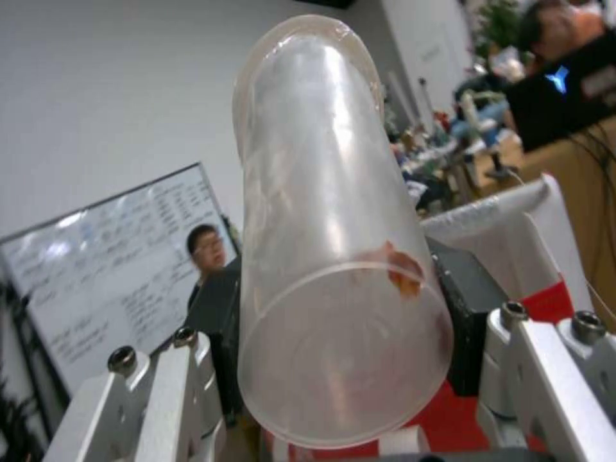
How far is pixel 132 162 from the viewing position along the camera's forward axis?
2279mm

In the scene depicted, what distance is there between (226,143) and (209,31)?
0.877 meters

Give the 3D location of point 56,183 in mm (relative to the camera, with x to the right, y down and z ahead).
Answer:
(-1551, -240, 1926)

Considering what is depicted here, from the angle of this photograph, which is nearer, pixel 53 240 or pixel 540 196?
pixel 540 196

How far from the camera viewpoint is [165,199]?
240.9cm

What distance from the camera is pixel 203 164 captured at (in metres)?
2.719

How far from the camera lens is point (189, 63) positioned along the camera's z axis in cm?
281.3

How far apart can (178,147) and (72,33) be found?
876mm

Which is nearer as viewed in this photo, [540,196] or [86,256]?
[540,196]

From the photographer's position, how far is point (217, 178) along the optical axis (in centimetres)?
279.1

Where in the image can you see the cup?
(333, 256)

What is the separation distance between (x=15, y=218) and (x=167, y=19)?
5.625 ft

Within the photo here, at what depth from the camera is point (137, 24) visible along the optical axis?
2.514m

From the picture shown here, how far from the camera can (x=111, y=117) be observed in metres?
2.235

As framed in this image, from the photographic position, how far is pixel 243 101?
15.1 cm

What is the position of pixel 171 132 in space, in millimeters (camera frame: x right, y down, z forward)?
(-1102, -630, 2557)

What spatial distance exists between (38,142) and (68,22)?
28.51 inches

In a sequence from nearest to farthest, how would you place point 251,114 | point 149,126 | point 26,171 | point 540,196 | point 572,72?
point 251,114, point 540,196, point 572,72, point 26,171, point 149,126
